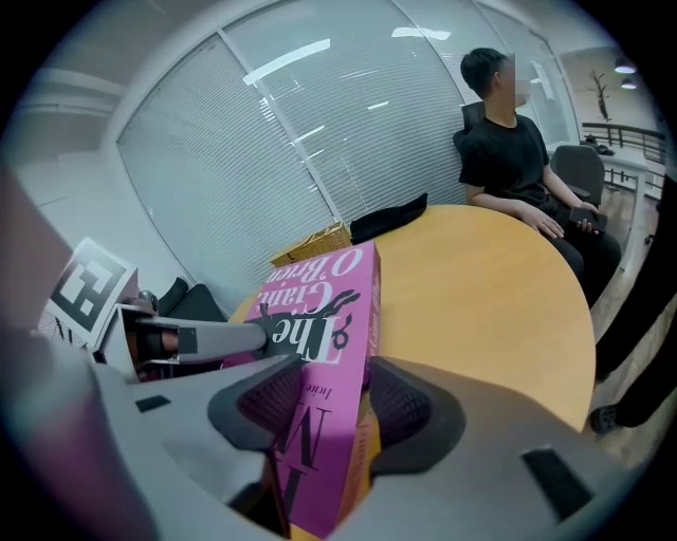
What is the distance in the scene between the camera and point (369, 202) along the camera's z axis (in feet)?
2.612

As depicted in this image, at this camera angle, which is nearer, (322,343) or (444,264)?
(322,343)

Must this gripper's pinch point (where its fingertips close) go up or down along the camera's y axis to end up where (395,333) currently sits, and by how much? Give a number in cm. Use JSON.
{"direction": "down", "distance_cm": 2.7}

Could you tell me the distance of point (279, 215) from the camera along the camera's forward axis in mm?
781

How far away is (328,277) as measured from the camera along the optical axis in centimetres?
16.6

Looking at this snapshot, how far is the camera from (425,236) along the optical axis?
1.223ft

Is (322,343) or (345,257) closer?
(322,343)

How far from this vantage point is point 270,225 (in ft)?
2.617

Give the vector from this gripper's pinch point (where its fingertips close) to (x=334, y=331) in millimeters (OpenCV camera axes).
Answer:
(3, -8, 16)

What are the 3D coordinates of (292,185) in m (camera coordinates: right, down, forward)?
(-0.235, -0.447, 0.725)

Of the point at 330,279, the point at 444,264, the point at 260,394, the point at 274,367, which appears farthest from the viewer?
the point at 444,264

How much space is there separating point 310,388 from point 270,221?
2.798 feet

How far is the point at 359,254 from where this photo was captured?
0.556 feet

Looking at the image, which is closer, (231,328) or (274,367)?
(274,367)

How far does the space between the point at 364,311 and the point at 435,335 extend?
116 mm

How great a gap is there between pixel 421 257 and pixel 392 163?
68.0 cm

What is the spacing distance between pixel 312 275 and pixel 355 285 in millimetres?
59

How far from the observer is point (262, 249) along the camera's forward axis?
0.851 m

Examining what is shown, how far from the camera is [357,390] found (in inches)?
3.45

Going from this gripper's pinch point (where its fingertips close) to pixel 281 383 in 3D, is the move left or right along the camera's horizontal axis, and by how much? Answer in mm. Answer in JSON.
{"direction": "left", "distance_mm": 28}

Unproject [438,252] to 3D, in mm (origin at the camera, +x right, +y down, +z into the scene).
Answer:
(203, -46, 296)

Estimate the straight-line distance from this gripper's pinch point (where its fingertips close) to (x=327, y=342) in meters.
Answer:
0.012

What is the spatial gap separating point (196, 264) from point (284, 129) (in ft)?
3.108

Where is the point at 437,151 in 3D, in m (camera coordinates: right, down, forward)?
(0.546, -0.685, 0.678)

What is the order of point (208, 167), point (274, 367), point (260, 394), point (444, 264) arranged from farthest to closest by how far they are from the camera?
1. point (208, 167)
2. point (444, 264)
3. point (274, 367)
4. point (260, 394)

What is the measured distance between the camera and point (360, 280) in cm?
14.5
